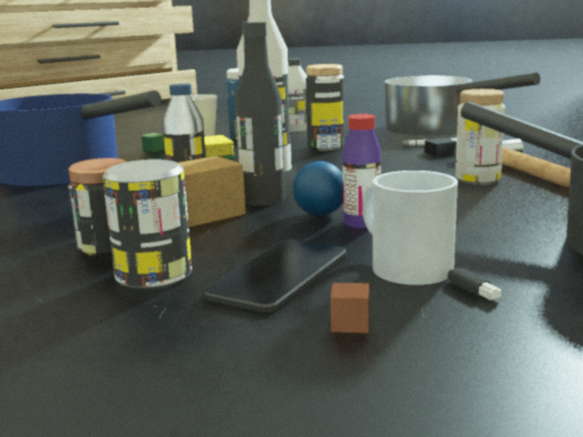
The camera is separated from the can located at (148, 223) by sixty-two centimetres.
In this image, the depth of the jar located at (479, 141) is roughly ninety-three centimetres.
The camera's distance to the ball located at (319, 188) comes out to eighty centimetres.
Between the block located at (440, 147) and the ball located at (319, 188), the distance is forty centimetres.
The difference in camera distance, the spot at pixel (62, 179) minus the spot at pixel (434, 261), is forty-two centimetres.
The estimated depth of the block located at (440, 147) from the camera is one hundred thirteen centimetres.
